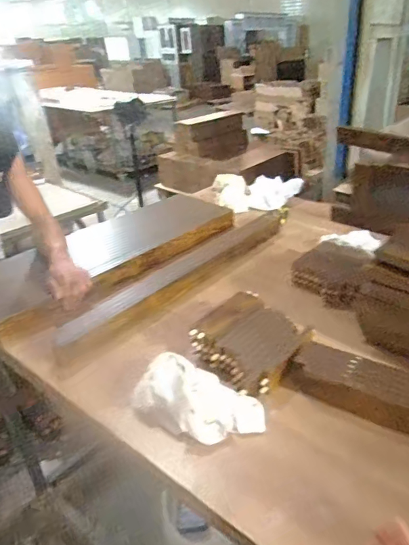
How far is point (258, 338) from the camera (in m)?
0.87
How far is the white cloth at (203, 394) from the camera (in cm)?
76.3
